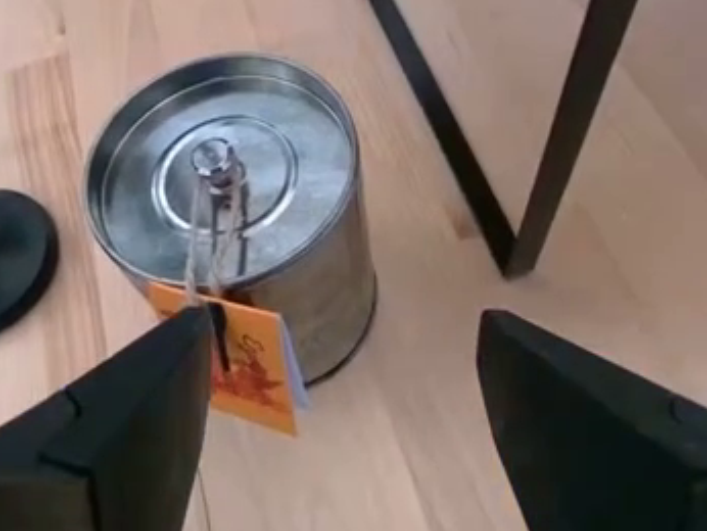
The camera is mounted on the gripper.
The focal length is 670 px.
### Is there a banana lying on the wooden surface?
No, there is no banana in view.

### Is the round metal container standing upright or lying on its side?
It is standing upright.

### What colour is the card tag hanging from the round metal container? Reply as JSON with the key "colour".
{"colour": "orange"}

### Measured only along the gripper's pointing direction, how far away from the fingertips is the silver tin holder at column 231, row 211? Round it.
Roughly 7 cm

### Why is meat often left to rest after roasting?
Resting helps the meat keep its juices when it is cut.

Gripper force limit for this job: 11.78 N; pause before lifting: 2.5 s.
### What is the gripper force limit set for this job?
11.78 N

